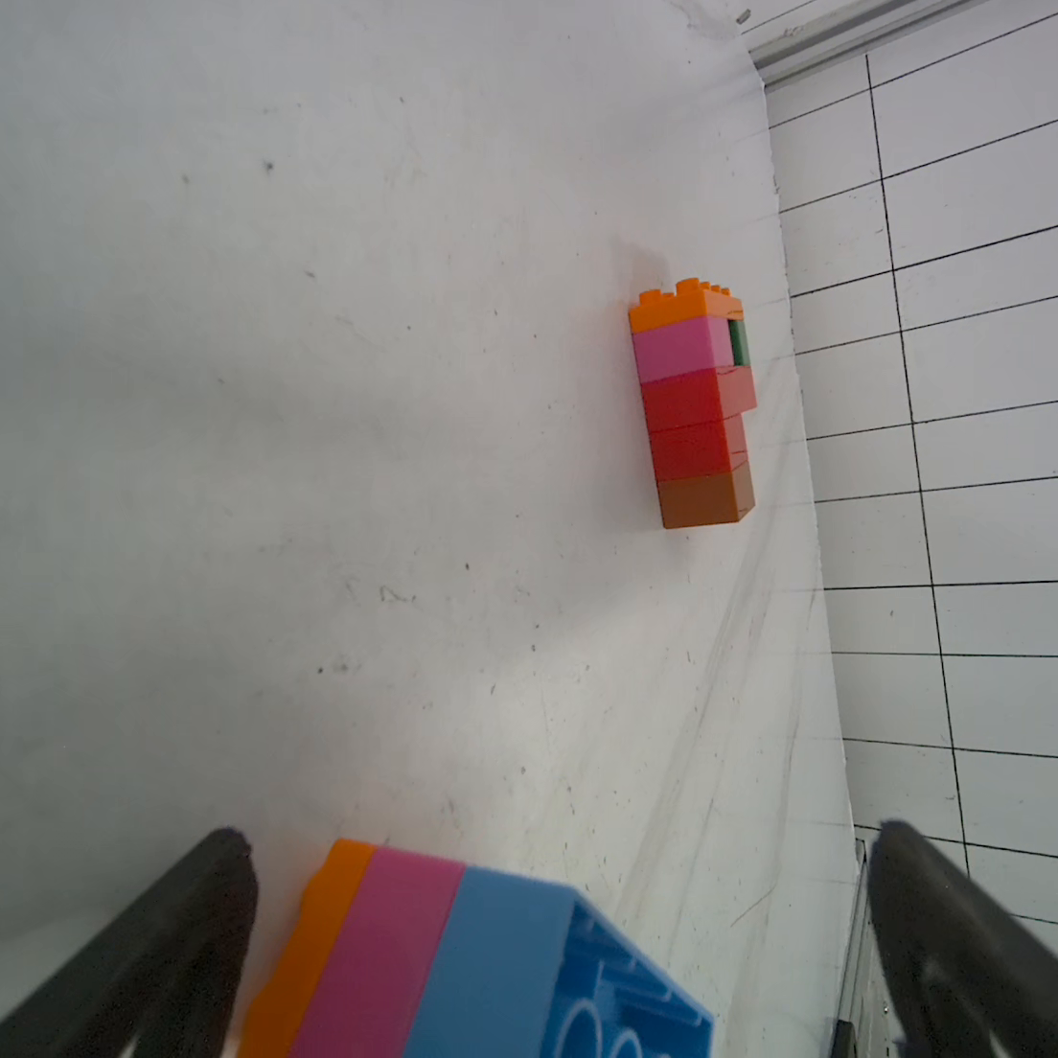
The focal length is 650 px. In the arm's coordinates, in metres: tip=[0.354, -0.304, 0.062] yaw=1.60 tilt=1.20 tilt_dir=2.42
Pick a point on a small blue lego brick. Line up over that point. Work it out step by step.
Small blue lego brick: at (542, 983)
Spot straight below the gripper: (391, 829)
Gap right in the image: about -0.006 m (as if seen from straight overhead; perspective puts the point's pixel right of the landing spot)
Gap up in the image: about -0.014 m
Image right, in the arm's axes = (cos(yaw), sin(yaw)) = (cos(1.60), sin(1.60)) = (-0.029, 1.000)
Image up, in the arm's axes = (-sin(yaw), cos(yaw)) = (-1.000, -0.029)
Move = gap right * image right + gap up * image up = -0.006 * (-0.029, 1.000) + (-0.014) * (-1.000, -0.029) = (0.014, -0.006) m
Target = tip + move = (0.354, -0.304) + (0.014, -0.006) = (0.368, -0.310) m
Length of the move = sqrt(0.014^2 + (-0.006)^2) = 0.015 m
Lined up before moving (within 0.02 m)? 0.015 < 0.02, so yes
